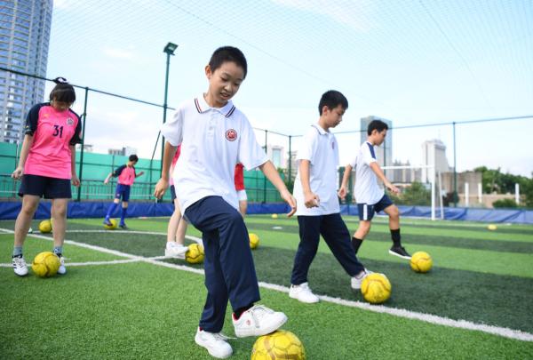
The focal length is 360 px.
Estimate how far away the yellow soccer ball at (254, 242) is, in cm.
609.0
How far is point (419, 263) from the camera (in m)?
4.39
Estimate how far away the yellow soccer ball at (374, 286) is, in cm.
298.2
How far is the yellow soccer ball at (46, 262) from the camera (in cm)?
355.1
